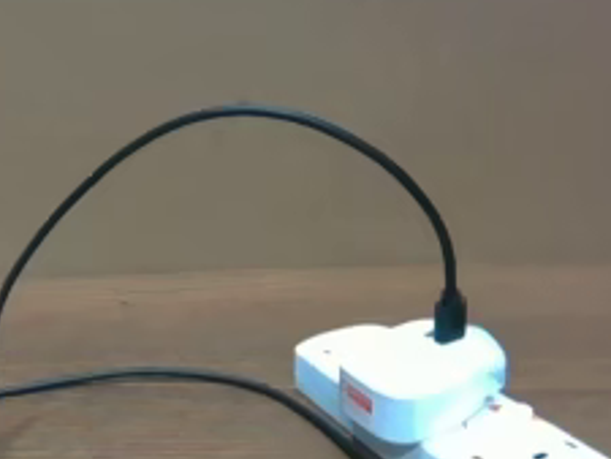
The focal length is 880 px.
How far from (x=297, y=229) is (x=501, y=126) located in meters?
0.143

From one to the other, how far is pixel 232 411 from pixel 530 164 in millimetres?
281

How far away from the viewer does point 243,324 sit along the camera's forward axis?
553 millimetres

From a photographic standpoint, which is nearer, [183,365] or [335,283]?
[183,365]

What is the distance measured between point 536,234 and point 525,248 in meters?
0.011

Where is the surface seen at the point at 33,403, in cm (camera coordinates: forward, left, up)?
(46.0, 14.6, -9.4)

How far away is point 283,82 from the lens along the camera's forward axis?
59.6 cm

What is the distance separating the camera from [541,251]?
25.65 inches

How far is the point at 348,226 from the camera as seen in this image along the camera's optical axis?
63.3cm

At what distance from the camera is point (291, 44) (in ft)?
1.933

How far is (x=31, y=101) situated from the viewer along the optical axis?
1.906 ft

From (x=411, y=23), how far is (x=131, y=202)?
0.211 meters

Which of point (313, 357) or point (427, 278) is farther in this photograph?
point (427, 278)

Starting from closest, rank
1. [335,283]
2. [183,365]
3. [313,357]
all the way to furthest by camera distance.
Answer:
[313,357], [183,365], [335,283]

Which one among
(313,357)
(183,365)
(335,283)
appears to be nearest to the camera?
(313,357)

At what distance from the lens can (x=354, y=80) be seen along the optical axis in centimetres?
60.0

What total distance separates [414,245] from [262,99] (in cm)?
14.7

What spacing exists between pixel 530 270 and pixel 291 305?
0.163 meters

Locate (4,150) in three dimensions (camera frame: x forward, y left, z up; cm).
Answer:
(59.0, 20.6, 5.6)

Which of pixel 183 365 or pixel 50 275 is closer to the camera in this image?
pixel 183 365

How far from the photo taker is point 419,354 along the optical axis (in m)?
0.409

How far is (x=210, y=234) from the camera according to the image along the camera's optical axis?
2.047 feet

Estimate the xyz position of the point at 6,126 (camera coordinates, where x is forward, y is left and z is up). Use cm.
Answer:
(58.5, 20.2, 7.3)
